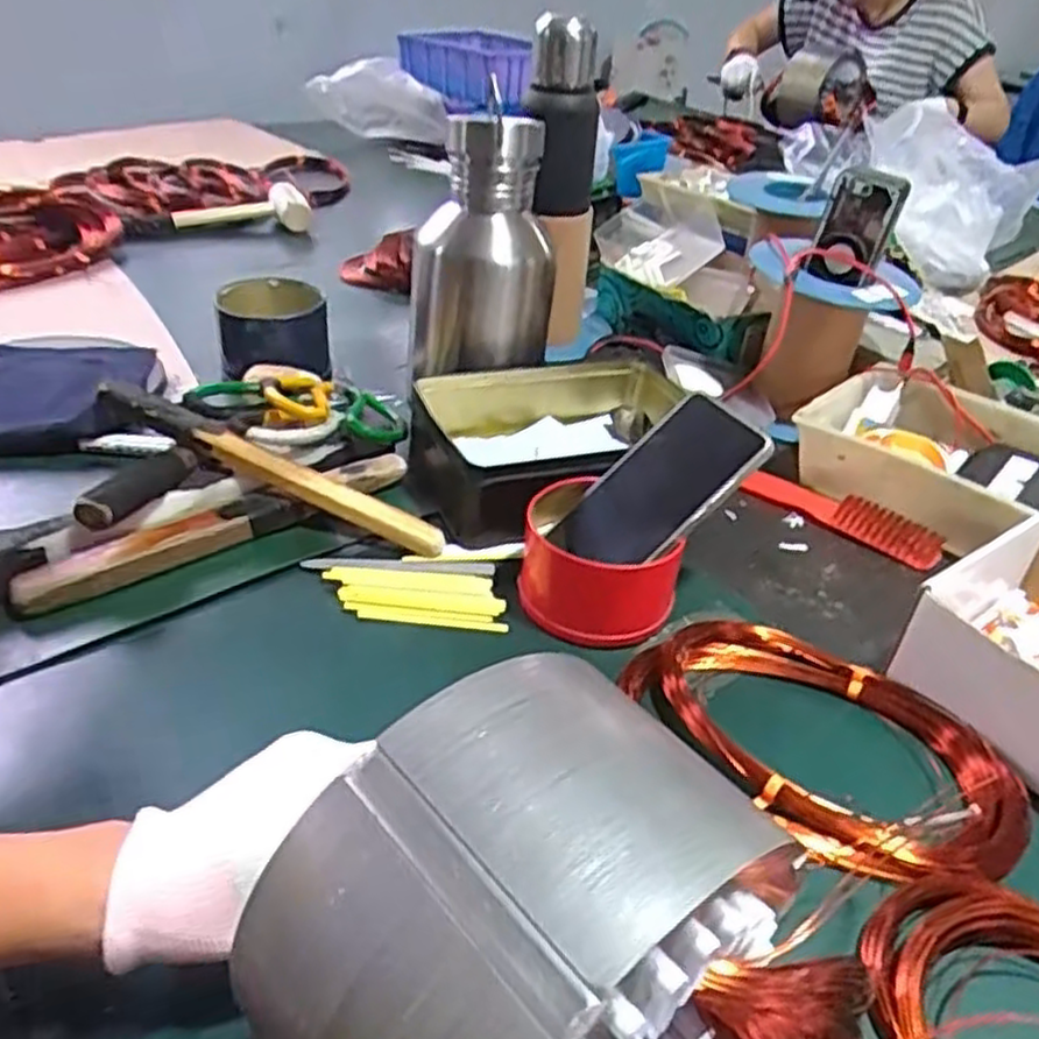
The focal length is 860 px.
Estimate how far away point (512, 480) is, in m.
0.661
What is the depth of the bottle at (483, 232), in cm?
72.9
